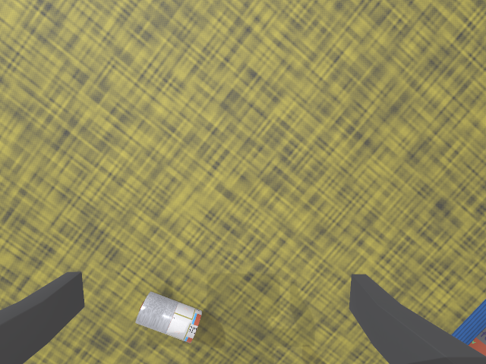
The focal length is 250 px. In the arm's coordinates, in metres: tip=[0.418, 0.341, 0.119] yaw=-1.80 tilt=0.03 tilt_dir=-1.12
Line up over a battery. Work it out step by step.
Battery: at (169, 317)
Where the gripper would land: (228, 211)
Offset right in the image ~ -0.048 m
Offset up in the image ~ -0.084 m
Image right, in the arm's axes = (cos(yaw), sin(yaw)) = (cos(-1.80), sin(-1.80)) = (-0.227, -0.974)
Image up, in the arm's axes = (-sin(yaw), cos(yaw)) = (0.974, -0.227)
Move = offset right * image right + offset up * image up = -0.048 * (-0.227, -0.974) + (-0.084) * (0.974, -0.227) = (-0.071, 0.066) m
Goal = tip + move = (0.418, 0.341) + (-0.071, 0.066) = (0.347, 0.407) m
Distance to move = sqrt((-0.071)**2 + 0.066**2) = 0.097 m
Lined up before moving (within 0.02 m)? 0.097 >= 0.02, so no
